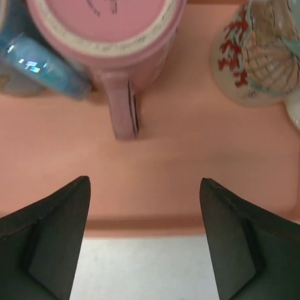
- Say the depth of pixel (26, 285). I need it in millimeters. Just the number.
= 72
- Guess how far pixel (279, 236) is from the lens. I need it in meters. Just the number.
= 0.065
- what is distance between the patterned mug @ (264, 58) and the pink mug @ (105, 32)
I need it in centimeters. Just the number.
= 10.3
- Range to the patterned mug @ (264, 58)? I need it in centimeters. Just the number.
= 16.7
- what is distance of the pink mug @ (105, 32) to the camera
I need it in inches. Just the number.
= 5.1
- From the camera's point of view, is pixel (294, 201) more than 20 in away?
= No
